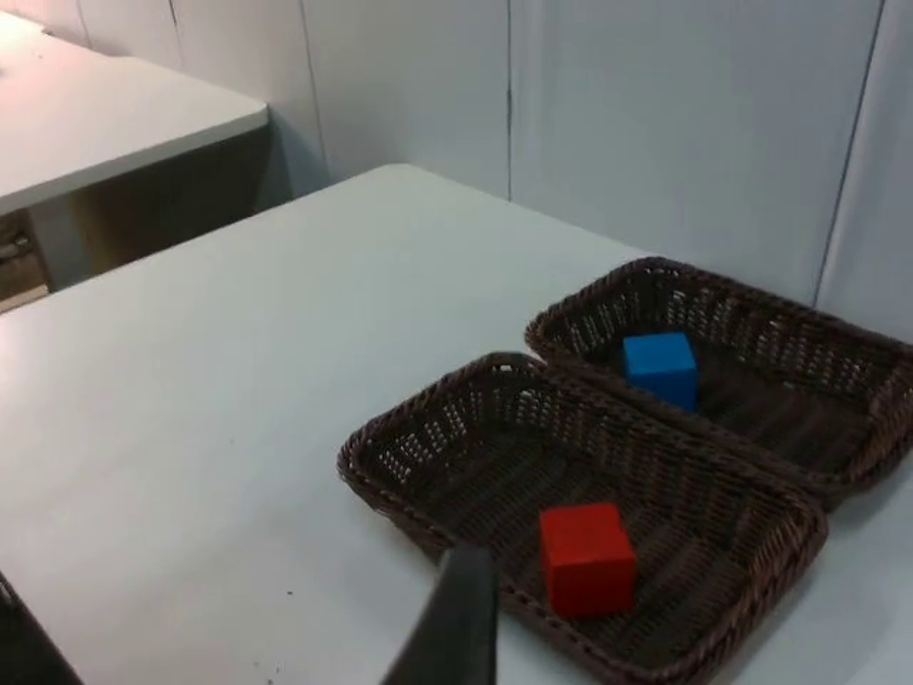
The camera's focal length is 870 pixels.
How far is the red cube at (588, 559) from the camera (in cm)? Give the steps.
True size ≈ 6.6 cm
Endpoints: (583, 506), (594, 614)
Apparent size = √((594 − 583)² + (614 − 506)²) = 109 px
Depth = focal length × true size ÷ apparent size = 870 × 6.6 ÷ 109 = 52.7 cm
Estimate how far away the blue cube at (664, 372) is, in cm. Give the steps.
True size ≈ 5.3 cm
Endpoints: (627, 376), (697, 370)
Apparent size = √((697 − 627)² + (376 − 370)²) = 70 px
Depth = focal length × true size ÷ apparent size = 870 × 5.3 ÷ 70 = 65.9 cm
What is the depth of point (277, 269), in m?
0.974
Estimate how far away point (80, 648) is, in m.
0.565
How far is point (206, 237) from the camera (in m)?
1.045
